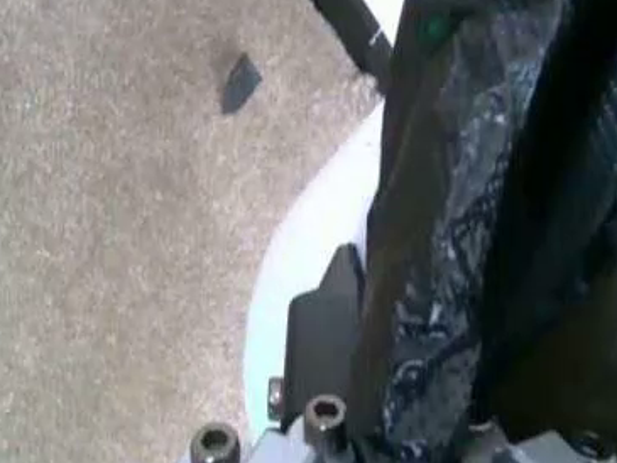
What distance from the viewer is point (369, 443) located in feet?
0.279

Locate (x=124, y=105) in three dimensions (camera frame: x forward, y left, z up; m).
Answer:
(0.442, 0.146, 0.074)

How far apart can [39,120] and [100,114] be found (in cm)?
4.5

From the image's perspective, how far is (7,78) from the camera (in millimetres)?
383

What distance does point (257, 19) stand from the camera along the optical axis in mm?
525

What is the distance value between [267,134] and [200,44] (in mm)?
95

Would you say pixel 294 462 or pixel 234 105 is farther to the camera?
pixel 234 105

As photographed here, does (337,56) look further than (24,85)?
Yes

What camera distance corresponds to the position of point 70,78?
412 mm

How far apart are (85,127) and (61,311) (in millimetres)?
107

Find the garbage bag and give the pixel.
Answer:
(431, 330)

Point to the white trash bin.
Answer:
[311,234]

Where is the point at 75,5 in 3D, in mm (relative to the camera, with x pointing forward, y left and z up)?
(412, 171, 124)

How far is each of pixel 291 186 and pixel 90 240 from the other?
0.214m

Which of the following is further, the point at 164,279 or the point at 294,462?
the point at 164,279

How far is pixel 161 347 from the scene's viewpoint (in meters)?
0.478

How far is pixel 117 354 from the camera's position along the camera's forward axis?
44.9 cm

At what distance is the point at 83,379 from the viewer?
429 millimetres

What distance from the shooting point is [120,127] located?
1.450 feet
